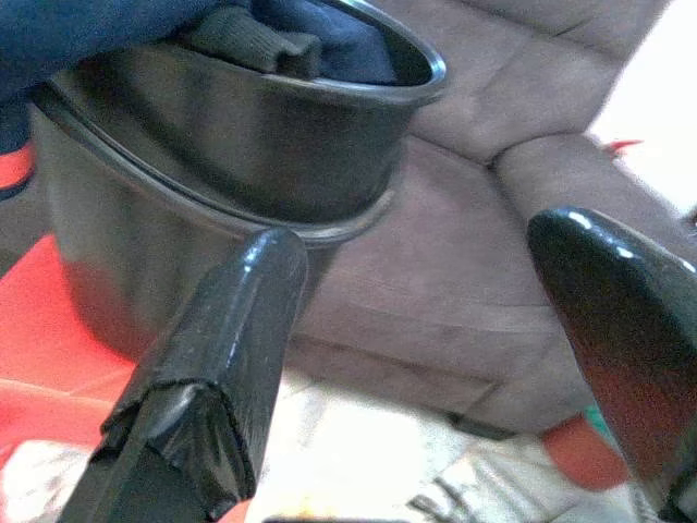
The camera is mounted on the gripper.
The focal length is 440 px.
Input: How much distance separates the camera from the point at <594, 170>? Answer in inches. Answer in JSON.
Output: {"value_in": 34.3}
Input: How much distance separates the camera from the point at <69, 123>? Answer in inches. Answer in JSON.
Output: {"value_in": 8.4}
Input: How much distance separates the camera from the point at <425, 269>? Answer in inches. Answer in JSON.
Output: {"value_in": 27.5}
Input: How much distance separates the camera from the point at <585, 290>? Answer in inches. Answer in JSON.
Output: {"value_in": 3.3}
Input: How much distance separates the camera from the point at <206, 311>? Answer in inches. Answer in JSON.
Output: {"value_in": 2.6}
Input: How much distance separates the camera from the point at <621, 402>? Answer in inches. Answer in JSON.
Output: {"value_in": 3.0}
